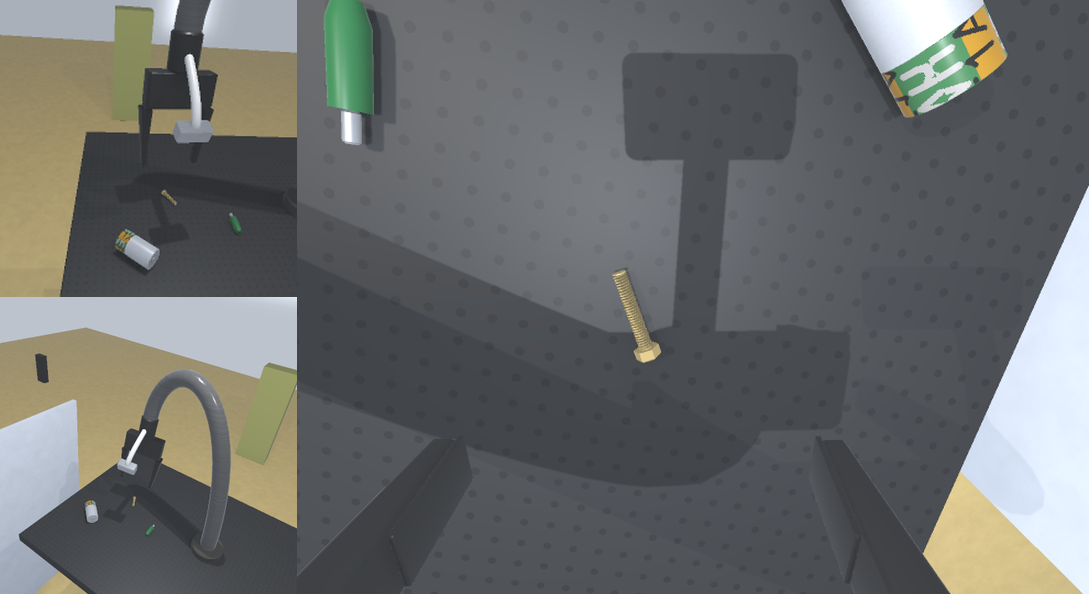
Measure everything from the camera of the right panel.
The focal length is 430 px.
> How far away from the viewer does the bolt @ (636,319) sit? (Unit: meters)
Approximately 0.175 meters
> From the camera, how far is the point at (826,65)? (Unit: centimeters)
Approximately 16.1 centimeters
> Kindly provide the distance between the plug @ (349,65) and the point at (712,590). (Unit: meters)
Approximately 0.272 meters
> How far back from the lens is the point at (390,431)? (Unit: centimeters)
Approximately 18.8 centimeters
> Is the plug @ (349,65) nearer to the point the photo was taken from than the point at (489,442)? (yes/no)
Yes
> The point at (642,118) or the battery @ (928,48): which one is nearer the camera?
The battery @ (928,48)
